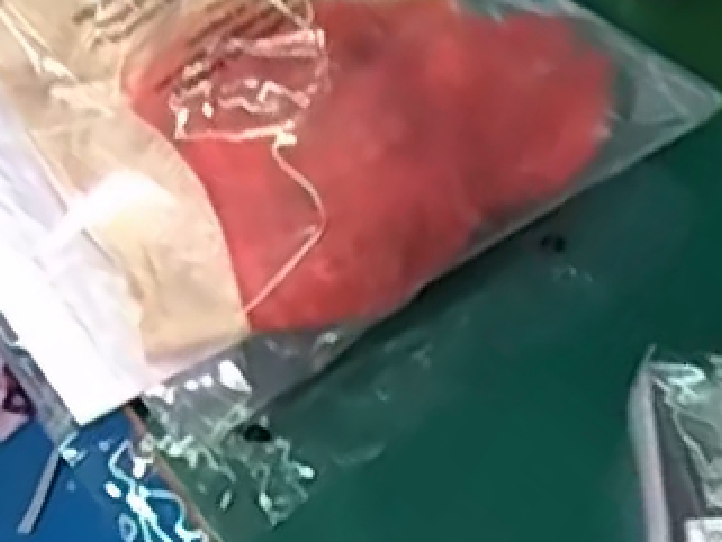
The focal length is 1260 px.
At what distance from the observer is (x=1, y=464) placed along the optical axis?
1360 mm

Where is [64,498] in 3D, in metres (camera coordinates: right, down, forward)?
(-0.309, 0.236, 1.306)

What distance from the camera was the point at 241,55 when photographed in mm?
563

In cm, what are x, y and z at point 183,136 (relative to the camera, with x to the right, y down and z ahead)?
(-7.9, -6.0, 55.7)

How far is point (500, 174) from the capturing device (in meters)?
0.55

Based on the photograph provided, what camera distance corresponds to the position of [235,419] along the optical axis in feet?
1.68

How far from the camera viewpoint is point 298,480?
513mm

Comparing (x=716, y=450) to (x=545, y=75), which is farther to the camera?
(x=545, y=75)

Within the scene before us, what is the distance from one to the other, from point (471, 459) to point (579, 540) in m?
0.05

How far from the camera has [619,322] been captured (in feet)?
1.81

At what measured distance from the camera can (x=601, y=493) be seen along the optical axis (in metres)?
0.50

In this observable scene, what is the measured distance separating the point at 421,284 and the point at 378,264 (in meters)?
0.03

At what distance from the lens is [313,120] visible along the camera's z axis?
54.0 cm

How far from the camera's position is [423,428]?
1.699 feet

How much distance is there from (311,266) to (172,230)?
0.06m

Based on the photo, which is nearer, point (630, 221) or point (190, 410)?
point (190, 410)

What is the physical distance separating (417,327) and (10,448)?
921 mm

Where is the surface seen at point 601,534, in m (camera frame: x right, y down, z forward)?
(0.091, 0.100, 0.488)

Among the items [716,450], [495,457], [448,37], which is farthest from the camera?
[448,37]

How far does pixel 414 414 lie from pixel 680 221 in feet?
0.51

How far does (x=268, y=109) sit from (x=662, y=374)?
19.7cm

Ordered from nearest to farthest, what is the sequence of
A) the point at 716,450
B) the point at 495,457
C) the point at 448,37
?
1. the point at 716,450
2. the point at 495,457
3. the point at 448,37
